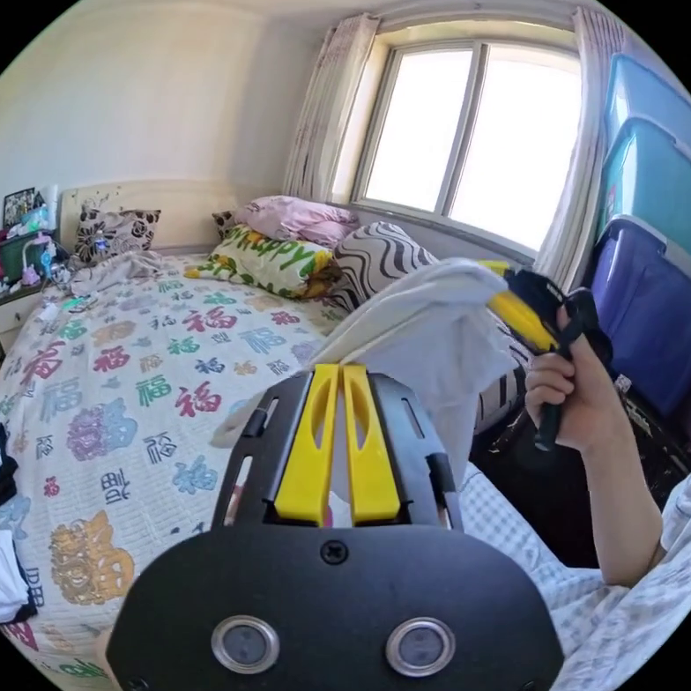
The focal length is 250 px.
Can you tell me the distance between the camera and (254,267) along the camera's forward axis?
4.646 feet

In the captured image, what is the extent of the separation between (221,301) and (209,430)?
0.80m

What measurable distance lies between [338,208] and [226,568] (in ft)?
6.08

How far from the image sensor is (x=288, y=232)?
4.519 feet

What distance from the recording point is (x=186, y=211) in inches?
68.82

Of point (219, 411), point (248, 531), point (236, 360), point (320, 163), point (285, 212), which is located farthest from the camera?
point (320, 163)

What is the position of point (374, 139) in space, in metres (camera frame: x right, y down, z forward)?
(0.240, -1.693, 1.626)

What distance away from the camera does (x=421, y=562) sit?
0.04 meters

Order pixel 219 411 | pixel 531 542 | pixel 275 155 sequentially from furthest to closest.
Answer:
pixel 275 155 > pixel 219 411 > pixel 531 542

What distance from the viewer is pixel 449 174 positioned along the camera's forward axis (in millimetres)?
1300

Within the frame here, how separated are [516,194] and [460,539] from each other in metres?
1.74

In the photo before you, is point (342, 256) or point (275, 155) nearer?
point (342, 256)

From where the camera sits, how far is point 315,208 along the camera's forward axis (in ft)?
4.89

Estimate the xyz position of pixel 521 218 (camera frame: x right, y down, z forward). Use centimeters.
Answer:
(103.0, -75.9, 113.1)

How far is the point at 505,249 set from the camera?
1.17 meters

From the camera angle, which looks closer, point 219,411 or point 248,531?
point 248,531

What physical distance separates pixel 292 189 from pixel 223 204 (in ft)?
2.19

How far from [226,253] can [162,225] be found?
838 millimetres

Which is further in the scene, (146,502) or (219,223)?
(219,223)

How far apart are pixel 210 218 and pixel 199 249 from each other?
31.4 cm

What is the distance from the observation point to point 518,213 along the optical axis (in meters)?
1.14

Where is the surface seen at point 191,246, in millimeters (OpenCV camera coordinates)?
(-1403, -926, 1916)

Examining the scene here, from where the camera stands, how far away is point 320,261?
1343mm
